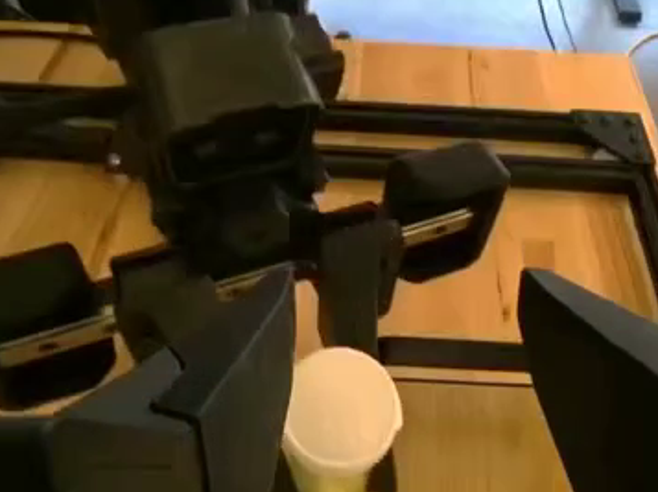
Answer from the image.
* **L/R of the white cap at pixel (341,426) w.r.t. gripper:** Left
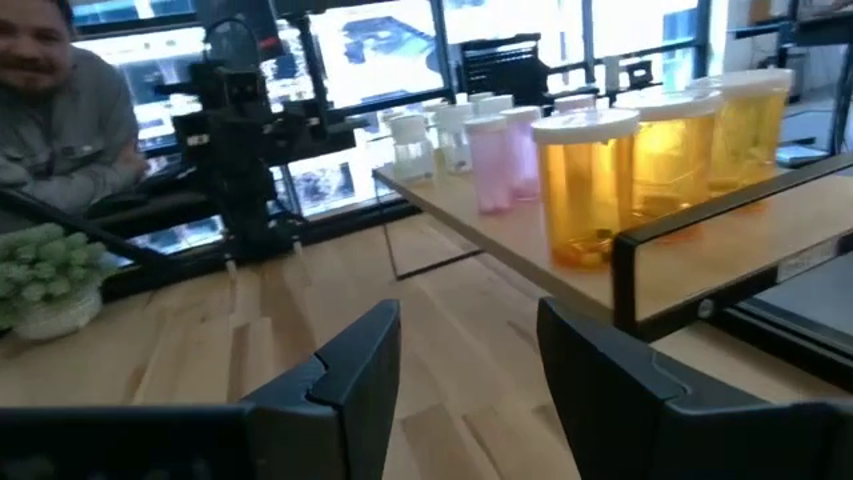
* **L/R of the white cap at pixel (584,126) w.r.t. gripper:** Right
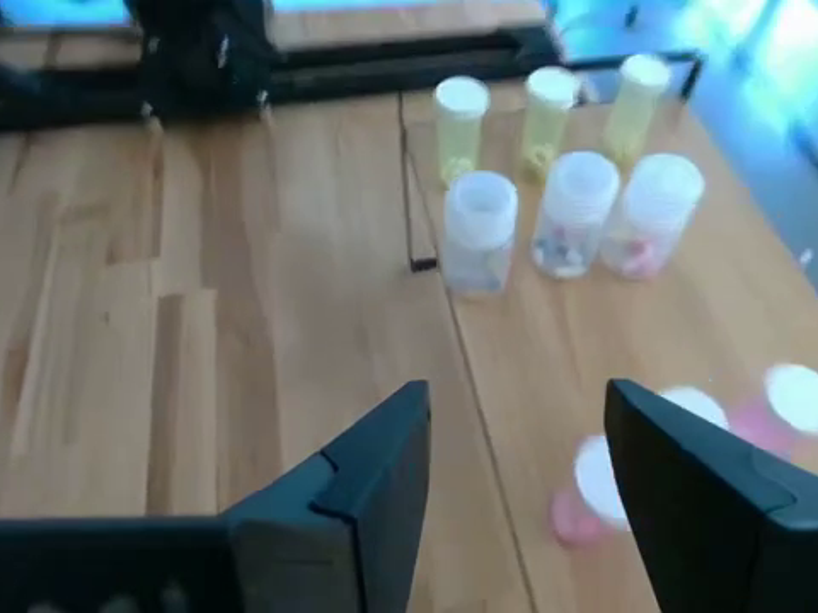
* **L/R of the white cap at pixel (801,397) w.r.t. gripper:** Right
